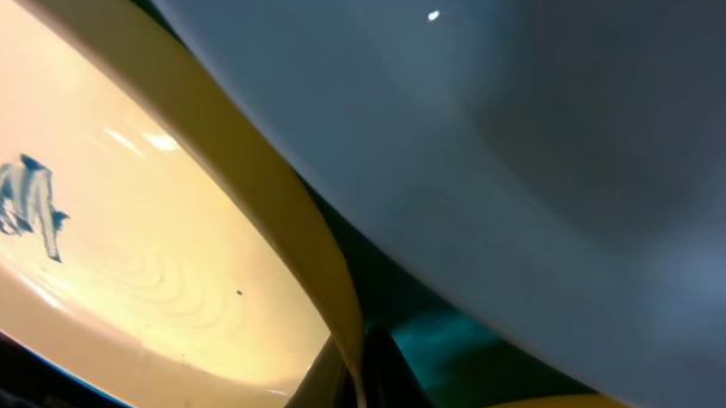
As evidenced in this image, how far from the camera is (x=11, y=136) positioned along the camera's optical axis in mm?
105

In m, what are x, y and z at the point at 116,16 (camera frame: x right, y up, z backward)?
(-0.038, 0.029, -0.059)

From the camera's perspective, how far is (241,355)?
0.138m

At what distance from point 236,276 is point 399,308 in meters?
0.047

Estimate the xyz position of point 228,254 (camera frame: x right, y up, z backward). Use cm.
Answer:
(-3.6, -1.3, -10.3)

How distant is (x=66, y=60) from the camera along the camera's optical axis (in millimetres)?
84

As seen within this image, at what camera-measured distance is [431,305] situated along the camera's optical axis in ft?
0.286

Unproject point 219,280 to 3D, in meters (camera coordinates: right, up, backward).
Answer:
(-0.042, -0.022, -0.112)

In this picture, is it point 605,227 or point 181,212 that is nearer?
point 605,227

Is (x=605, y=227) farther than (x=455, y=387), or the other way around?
(x=455, y=387)

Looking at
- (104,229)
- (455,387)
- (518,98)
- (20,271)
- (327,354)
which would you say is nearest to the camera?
(518,98)

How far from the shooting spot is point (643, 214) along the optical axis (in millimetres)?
51

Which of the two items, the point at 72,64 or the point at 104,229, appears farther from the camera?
the point at 104,229

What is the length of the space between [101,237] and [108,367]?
7.8 cm

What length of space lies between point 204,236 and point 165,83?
0.051 metres

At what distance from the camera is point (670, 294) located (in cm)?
5.2

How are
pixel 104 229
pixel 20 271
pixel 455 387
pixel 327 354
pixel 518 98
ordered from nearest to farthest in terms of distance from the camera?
1. pixel 518 98
2. pixel 327 354
3. pixel 455 387
4. pixel 104 229
5. pixel 20 271

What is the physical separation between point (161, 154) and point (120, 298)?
0.281 feet

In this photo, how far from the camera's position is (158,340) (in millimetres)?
157

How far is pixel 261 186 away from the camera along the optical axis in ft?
0.226

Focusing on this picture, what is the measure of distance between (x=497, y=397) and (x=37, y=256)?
0.167 m

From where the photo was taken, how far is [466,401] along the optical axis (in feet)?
0.324

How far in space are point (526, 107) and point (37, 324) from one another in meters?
0.205
